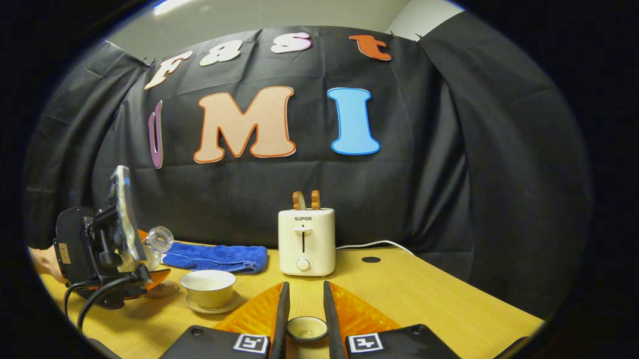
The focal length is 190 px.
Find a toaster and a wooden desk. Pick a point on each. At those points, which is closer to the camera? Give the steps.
Toaster: pixel (306, 242), depth: about 40.6 cm
Wooden desk: pixel (440, 304), depth: about 21.6 cm
Compare the depths: 21.6 < 40.6
Answer: wooden desk
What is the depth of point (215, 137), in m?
0.60
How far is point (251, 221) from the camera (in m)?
0.66
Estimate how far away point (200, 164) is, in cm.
62.6
